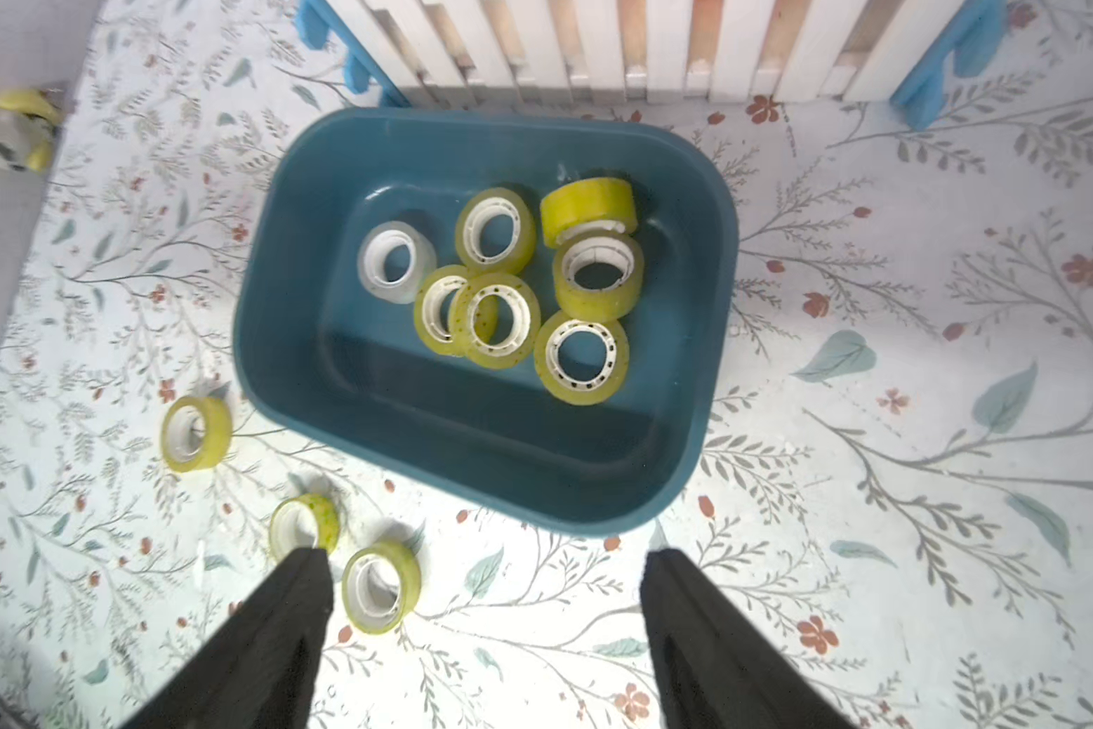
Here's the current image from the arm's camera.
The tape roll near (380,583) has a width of 1.9 in.
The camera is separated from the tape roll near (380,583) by 11.1 in.
